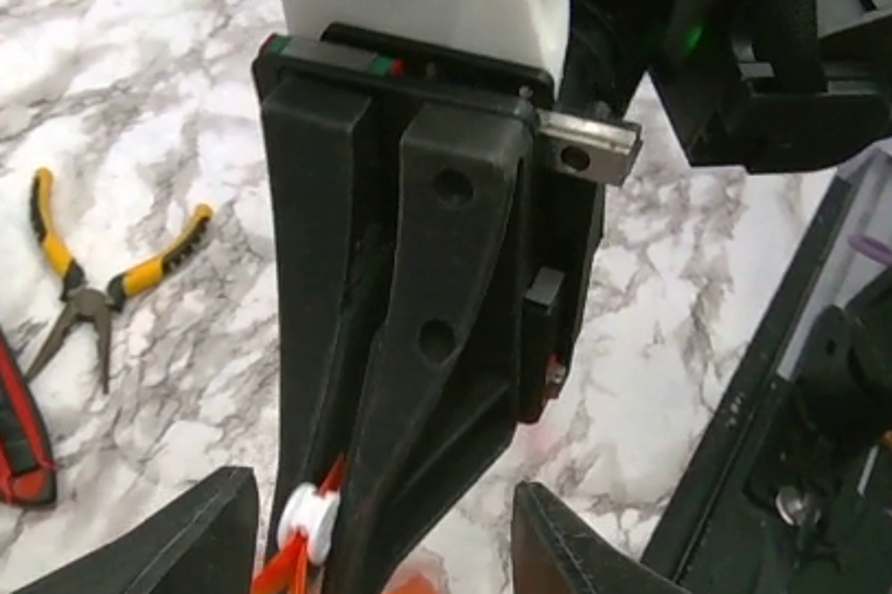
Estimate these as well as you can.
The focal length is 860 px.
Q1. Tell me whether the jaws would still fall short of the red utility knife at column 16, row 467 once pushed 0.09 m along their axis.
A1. Yes

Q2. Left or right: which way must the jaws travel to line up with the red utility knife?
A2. Going by the photo, left.

